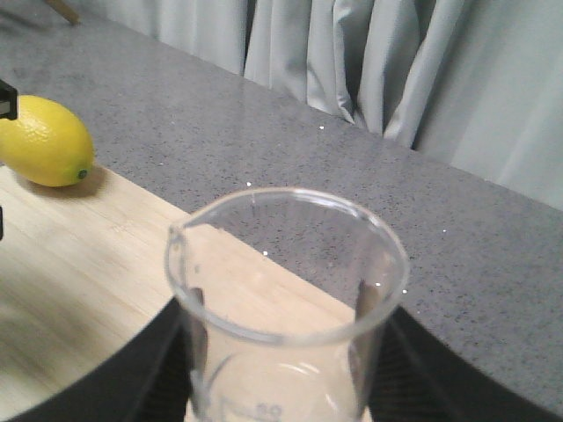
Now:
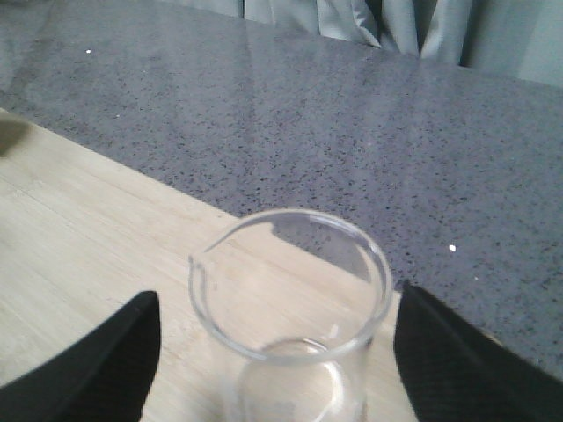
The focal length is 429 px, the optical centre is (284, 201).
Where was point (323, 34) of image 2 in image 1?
[309, 104]
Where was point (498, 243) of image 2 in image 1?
[432, 291]
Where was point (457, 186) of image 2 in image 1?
[408, 248]
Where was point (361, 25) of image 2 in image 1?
[342, 106]
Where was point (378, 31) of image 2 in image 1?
[353, 109]
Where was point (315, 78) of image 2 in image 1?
[307, 146]
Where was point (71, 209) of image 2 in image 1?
[158, 243]
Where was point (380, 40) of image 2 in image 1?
[353, 117]
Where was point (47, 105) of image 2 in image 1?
[99, 145]
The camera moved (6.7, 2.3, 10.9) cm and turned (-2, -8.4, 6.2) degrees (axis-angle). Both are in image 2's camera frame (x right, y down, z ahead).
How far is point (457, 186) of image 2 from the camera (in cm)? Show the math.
Match in image 1: (408, 248)
Lens distortion: small
Corrected for the turn = (408, 248) rotated by (2, 8.4, -6.2) degrees = (483, 217)
Shift in y = 217 - 186 = 31 px
Pixels from centre = 217 - 201 = 16 px
Depth = (focal length * move down - pixels from centre * move ahead) / shift = (429 * 2.3 - 16 * 10.9) / 31 = (986.7 - 174.4) / 31 = 812.3 / 31 = 26.2 cm
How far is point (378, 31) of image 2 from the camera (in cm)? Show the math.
Match in image 1: (353, 109)
Lens distortion: small
Corrected for the turn = (353, 109) rotated by (2, 8.4, -6.2) degrees = (409, 79)
Shift in y = 79 - 31 = 48 px
Pixels from centre = 79 - 201 = -122 px
Depth = (focal length * move down - pixels from centre * move ahead) / shift = (429 * 2.3 - (-122) * 10.9) / 48 = (986.7 - (-1329.8)) / 48 = 2316.5 / 48 = 48.3 cm
